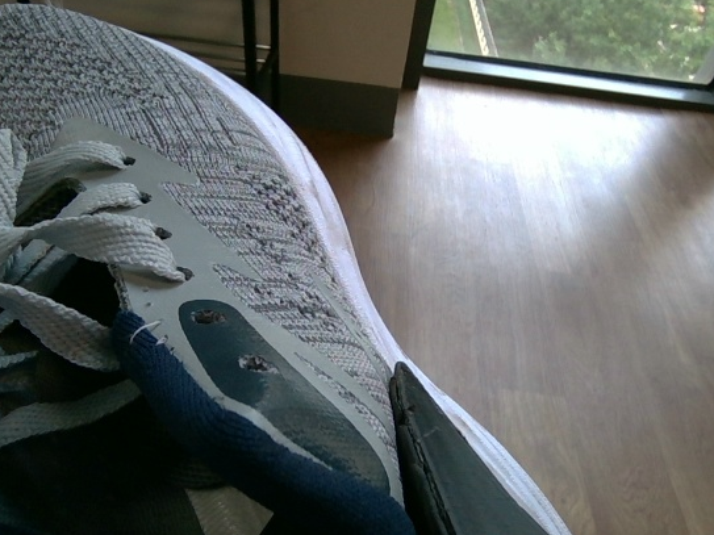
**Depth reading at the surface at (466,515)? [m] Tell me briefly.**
Roughly 0.063 meters from the viewpoint.

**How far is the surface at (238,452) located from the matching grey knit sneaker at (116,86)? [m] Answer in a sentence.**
That's roughly 0.119 meters.

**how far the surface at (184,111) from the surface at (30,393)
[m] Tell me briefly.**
About 0.077 meters.

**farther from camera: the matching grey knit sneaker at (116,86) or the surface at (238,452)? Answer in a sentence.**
The matching grey knit sneaker at (116,86), it's more distant.

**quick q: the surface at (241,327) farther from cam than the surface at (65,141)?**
no

